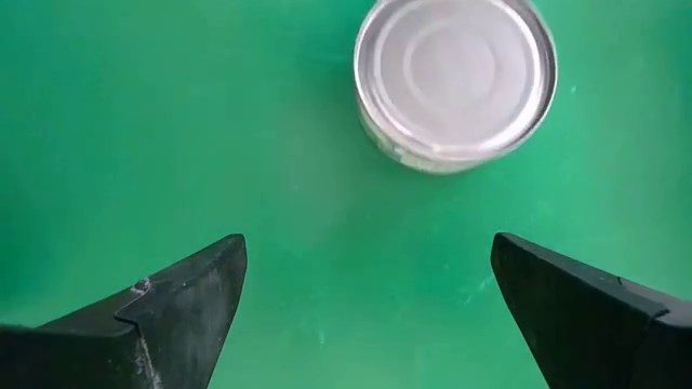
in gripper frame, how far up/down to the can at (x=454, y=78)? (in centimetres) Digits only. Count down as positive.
-5.0
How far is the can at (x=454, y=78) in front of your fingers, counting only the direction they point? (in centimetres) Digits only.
6.1
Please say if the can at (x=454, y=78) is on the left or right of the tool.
right
